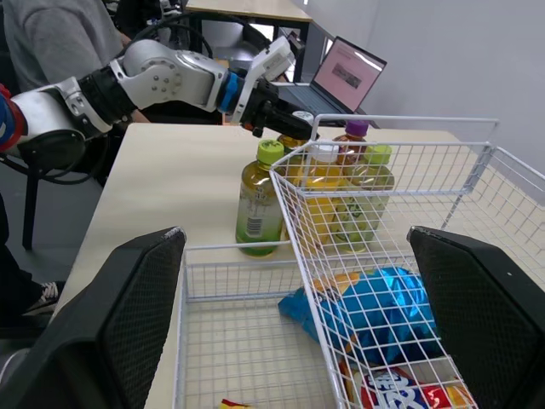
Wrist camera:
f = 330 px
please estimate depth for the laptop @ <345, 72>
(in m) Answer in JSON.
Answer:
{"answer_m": 1.104}
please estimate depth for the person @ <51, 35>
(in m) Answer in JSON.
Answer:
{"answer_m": 0.791}
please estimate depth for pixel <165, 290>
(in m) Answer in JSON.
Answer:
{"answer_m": 0.083}
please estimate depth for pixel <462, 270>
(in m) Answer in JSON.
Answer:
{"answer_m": 0.076}
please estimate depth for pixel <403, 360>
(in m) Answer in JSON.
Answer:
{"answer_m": 0.267}
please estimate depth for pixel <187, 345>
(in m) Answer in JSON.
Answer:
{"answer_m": 0.326}
